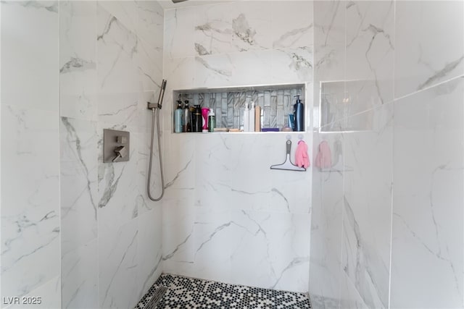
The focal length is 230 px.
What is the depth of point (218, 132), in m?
1.647
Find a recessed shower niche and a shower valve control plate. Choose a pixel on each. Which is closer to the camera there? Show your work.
Recessed shower niche: pixel (241, 96), depth ~ 173.2 cm
Shower valve control plate: pixel (115, 145), depth ~ 129.4 cm
Depths: 129.4 < 173.2
Closer: shower valve control plate
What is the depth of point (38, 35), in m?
0.929
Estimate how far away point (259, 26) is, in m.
1.597
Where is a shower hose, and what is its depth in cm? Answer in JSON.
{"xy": [149, 169], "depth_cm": 152.5}
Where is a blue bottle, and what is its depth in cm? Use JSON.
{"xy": [299, 115], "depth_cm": 155.4}
